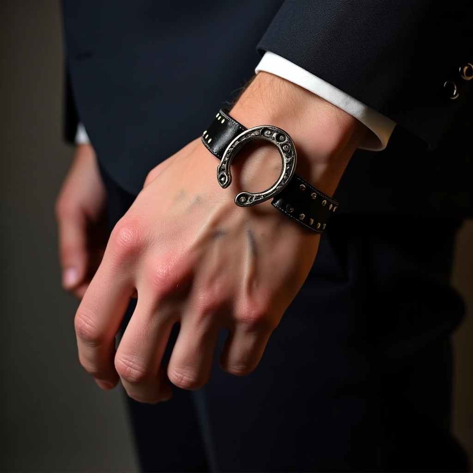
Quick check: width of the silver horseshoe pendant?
39 mm
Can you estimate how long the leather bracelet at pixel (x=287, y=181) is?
70 mm
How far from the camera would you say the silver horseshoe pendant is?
302 mm
